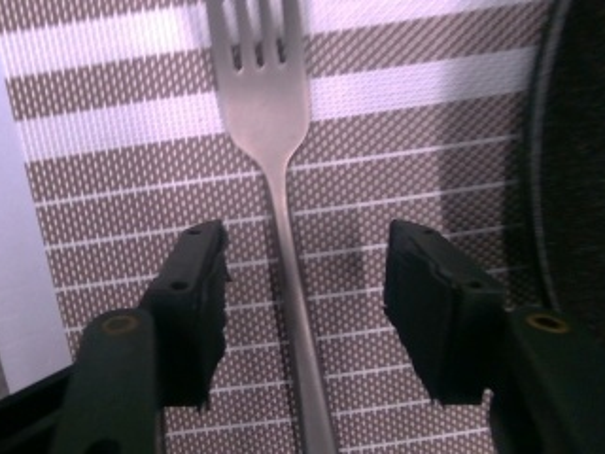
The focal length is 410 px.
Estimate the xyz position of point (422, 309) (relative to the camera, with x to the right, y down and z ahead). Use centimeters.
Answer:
(2.2, 1.6, 8.0)

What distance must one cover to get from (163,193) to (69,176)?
1.06 inches

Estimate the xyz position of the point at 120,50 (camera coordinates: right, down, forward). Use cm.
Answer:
(-4.9, -4.7, 10.5)

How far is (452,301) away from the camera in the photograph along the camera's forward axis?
0.070 meters

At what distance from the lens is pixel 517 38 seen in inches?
4.54

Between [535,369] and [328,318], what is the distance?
7.3 cm

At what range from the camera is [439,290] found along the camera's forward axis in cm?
7.3

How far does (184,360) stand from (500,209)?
0.099 m

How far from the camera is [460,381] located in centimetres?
7.2

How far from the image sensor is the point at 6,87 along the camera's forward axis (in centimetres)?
10.4

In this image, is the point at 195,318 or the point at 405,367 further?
the point at 405,367

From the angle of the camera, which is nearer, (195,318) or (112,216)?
(195,318)

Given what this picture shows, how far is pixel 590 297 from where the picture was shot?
110mm

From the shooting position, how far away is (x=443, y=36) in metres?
0.113

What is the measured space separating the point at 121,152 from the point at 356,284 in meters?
0.078

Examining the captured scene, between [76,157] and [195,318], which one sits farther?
[76,157]

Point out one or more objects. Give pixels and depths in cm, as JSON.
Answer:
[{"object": "fork", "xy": [271, 122], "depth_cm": 11.1}, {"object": "striped placemat", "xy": [104, 190], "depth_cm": 11.2}]

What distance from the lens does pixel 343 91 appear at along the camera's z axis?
0.113 metres
